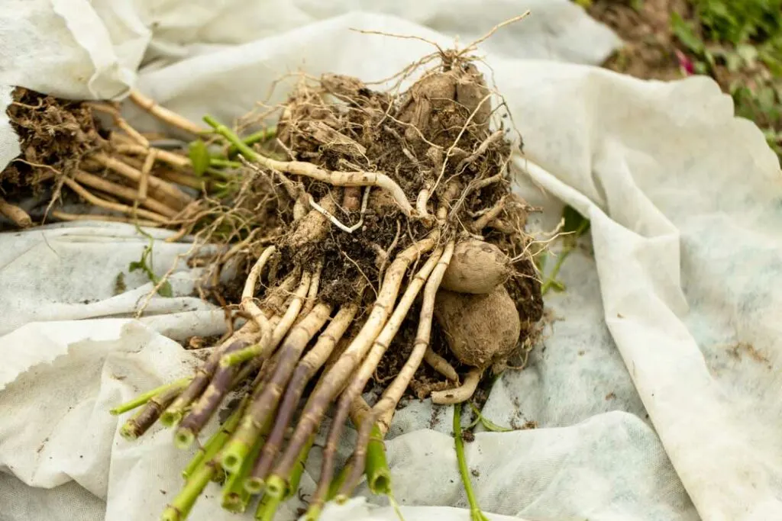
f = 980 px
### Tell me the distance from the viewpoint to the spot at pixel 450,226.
About 28.4 inches

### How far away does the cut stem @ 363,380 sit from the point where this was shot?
About 25.7 inches

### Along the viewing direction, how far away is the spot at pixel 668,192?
About 33.3 inches

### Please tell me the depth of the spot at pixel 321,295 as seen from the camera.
About 27.4 inches

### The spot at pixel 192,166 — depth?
About 33.2 inches

